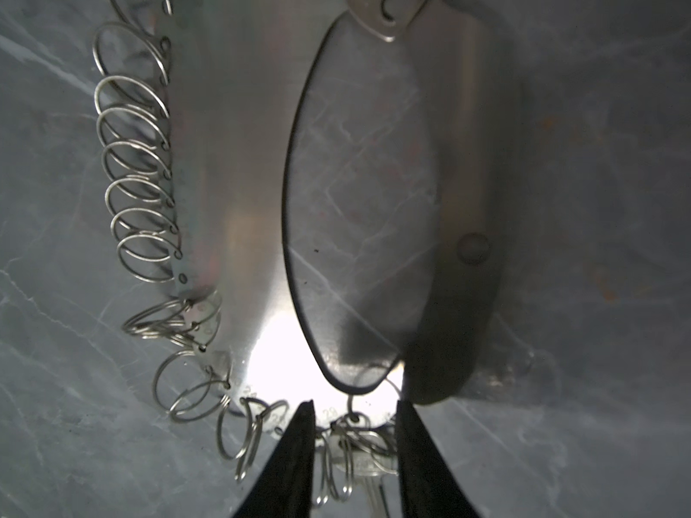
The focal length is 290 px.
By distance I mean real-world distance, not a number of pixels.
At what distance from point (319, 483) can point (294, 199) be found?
0.11 meters

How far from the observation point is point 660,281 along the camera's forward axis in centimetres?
7.6

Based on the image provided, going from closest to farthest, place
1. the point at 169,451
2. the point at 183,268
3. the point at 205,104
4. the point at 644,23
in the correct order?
the point at 644,23 < the point at 205,104 < the point at 183,268 < the point at 169,451

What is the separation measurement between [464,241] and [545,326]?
3.4 centimetres

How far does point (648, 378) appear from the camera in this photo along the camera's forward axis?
0.273ft

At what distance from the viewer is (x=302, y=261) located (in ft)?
0.34

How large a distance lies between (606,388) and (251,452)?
141 mm

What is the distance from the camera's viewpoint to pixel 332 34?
0.08 m

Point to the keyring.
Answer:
(169, 105)

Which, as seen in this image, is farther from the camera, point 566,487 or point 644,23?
point 566,487

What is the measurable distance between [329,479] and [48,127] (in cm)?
18.1

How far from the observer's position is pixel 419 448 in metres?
0.07

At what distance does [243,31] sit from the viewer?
0.09 m

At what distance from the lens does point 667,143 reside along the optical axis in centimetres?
6.8

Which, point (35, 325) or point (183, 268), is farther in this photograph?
point (35, 325)

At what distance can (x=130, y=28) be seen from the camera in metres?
0.10

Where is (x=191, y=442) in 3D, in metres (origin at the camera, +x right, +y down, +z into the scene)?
(-0.076, 0.085, 0.149)

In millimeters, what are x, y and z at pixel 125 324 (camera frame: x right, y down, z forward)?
(-100, 28, 136)

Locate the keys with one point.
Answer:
(367, 466)
